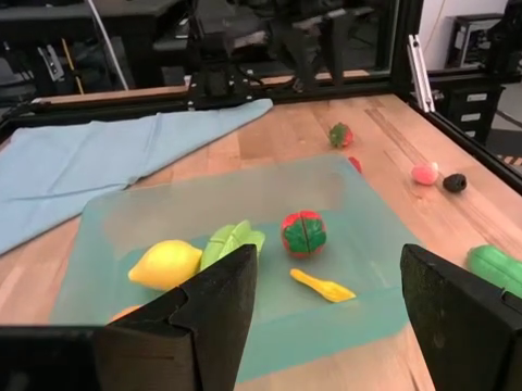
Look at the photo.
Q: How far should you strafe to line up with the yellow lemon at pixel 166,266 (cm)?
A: 12.1cm left, roughly.
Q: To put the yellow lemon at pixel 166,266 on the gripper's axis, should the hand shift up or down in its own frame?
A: It's down in the gripper's frame.
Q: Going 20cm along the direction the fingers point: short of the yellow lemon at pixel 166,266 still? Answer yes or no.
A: no
